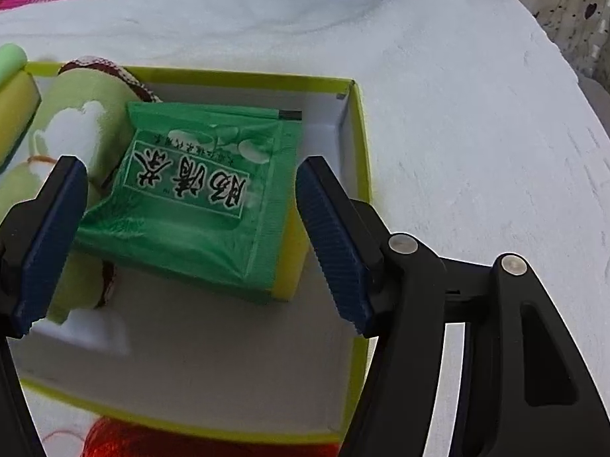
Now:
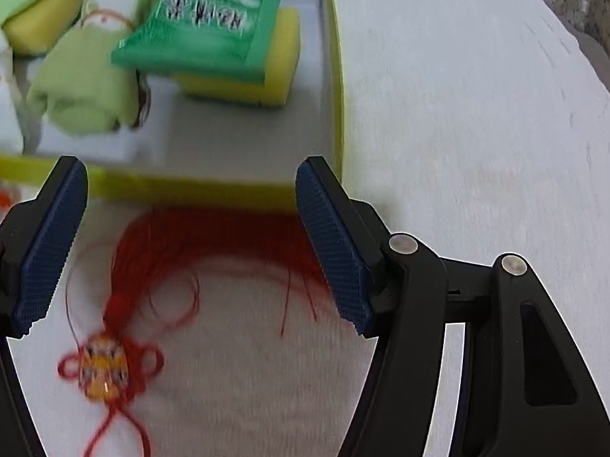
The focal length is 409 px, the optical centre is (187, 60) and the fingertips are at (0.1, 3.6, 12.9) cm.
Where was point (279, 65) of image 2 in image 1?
[289, 268]
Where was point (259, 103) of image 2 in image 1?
[258, 290]
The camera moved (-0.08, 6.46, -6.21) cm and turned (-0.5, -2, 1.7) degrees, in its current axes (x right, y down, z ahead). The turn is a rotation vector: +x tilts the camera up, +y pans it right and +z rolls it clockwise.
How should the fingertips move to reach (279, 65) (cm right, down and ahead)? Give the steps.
In image 1: (289, 268)
Lens distortion: too large to triangulate
Estimated depth ≈ 18.4 cm
Right of the camera = (x − centre x) × depth ÷ focal length = (279 − 187) × 18.4 ÷ 409 = 4.1 cm
Down from the camera = (y − centre y) × depth ÷ focal length = (65 − 60) × 18.4 ÷ 409 = 0.2 cm
Offset = (right, down, depth) − fingertips = (4.1, 0.2, 18.4) − (0.1, 3.6, 12.9) = (4.0, -3.4, 5.5) cm
Would closing now pinch that exact spot? no
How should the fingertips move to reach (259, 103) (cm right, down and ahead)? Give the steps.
In image 1: (258, 290)
Lens distortion: too large to triangulate
Estimated depth ≈ 19.9 cm
Right of the camera = (x − centre x) × depth ÷ focal length = (259 − 187) × 19.9 ÷ 409 = 3.5 cm
Down from the camera = (y − centre y) × depth ÷ focal length = (103 − 60) × 19.9 ÷ 409 = 2.1 cm
Offset = (right, down, depth) − fingertips = (3.5, 2.1, 19.9) − (0.1, 3.6, 12.9) = (3.4, -1.5, 7.0) cm
Would closing now pinch that exact spot? no
